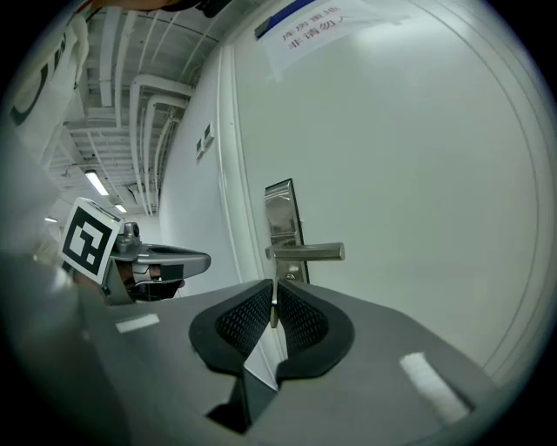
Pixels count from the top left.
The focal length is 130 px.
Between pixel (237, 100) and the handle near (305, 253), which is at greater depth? pixel (237, 100)
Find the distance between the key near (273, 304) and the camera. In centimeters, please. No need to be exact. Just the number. 10
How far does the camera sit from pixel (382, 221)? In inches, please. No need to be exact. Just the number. 6
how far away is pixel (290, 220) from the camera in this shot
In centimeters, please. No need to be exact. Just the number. 24
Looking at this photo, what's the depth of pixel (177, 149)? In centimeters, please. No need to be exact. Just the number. 90
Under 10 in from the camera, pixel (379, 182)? yes
